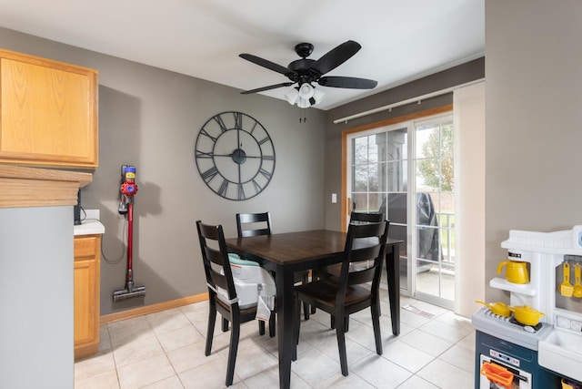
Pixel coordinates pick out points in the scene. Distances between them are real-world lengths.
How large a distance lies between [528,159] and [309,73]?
1484 mm

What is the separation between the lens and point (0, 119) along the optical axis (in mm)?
1908

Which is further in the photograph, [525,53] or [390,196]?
[390,196]

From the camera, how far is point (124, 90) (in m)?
2.63

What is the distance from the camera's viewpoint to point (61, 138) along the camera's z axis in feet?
6.85

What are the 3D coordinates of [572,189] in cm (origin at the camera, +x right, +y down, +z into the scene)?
(134, -3, 133)

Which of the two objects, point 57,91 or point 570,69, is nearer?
point 570,69

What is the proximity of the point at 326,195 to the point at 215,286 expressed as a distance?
264 centimetres

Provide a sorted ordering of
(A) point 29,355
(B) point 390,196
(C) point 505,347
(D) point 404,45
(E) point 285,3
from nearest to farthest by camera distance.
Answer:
(A) point 29,355 → (C) point 505,347 → (E) point 285,3 → (D) point 404,45 → (B) point 390,196

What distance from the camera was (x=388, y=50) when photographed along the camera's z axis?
98.7 inches

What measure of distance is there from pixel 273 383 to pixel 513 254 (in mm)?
1531

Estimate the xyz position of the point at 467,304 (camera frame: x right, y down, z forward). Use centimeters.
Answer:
(163, 101, 256)

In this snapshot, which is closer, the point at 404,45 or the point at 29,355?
the point at 29,355

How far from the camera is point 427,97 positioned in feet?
9.59

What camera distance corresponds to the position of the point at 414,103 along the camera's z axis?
3109 millimetres

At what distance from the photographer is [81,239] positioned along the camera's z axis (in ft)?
6.41

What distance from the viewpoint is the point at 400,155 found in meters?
3.30

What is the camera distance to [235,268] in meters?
1.72

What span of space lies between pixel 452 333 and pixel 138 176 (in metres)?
3.15

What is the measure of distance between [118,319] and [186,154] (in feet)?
5.58

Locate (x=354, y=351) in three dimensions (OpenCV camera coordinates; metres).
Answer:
(0.47, 1.16, 2.07)

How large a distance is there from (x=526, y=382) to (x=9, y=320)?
5.93ft

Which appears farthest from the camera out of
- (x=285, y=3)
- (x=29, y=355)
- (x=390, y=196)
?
(x=390, y=196)
